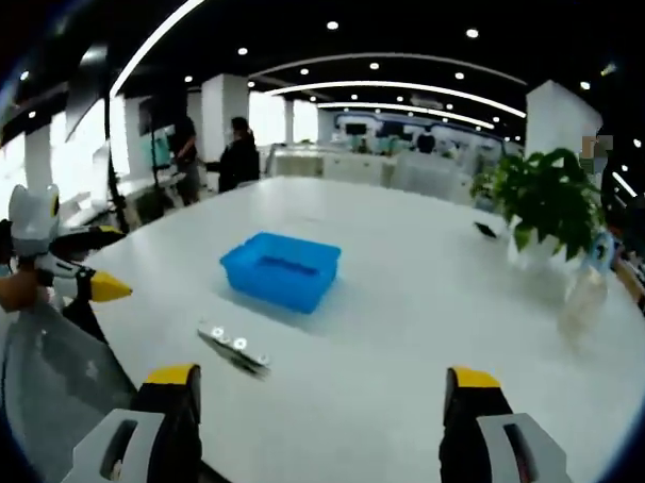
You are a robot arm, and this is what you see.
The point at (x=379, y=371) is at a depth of 8.8 in.
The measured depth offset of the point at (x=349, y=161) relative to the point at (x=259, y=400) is 100.0 in.
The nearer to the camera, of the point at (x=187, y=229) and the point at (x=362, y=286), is the point at (x=362, y=286).
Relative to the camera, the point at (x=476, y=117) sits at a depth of 151.4 in.
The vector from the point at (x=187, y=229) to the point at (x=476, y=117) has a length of 234.9 in.
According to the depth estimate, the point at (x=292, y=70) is 131.0 in from the camera.
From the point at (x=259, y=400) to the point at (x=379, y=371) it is 5.6 in.
